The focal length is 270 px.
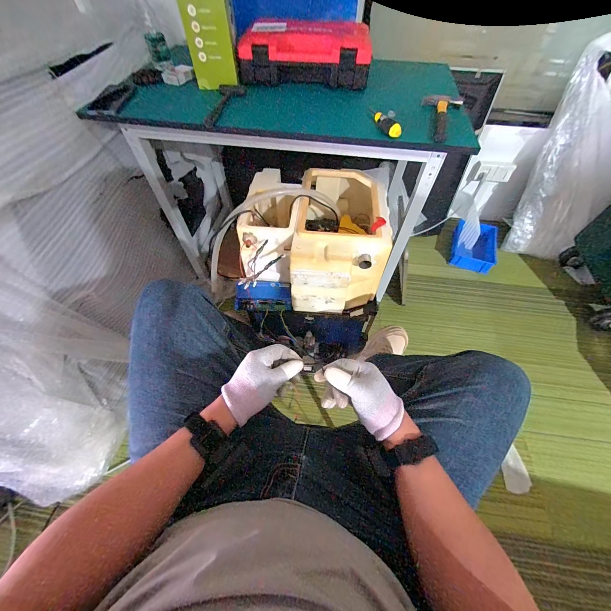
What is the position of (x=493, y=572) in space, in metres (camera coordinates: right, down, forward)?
(0.185, 0.262, 0.264)

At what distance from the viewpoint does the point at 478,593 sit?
0.256 metres

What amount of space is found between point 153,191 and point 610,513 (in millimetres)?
1806

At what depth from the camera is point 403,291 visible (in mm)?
1143

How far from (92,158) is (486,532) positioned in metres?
1.135

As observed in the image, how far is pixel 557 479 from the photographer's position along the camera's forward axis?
2.888ft

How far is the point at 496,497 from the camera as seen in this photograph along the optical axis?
34.09 inches

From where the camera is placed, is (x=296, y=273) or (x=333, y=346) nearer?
(x=296, y=273)

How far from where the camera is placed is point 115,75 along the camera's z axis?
2.729 feet

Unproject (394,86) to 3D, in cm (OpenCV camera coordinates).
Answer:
(25.6, -62.4, 76.8)

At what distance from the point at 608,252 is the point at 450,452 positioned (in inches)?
57.24

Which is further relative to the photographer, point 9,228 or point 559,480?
point 559,480

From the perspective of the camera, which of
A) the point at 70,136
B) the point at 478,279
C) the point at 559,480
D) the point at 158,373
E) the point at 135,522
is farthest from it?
the point at 478,279

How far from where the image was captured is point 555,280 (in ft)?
4.536

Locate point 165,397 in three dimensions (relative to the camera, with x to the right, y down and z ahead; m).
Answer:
(-0.202, 0.133, 0.397)

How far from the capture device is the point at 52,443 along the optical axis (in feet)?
2.315

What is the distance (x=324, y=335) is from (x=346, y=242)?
1.160 ft

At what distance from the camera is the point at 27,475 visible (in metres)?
0.681

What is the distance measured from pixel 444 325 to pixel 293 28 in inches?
45.89

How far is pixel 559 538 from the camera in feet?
2.668

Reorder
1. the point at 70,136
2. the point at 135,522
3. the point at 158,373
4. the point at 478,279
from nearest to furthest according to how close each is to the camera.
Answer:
the point at 135,522, the point at 158,373, the point at 70,136, the point at 478,279

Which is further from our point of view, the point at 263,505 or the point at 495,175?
the point at 495,175

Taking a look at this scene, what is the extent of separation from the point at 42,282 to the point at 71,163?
32.2cm
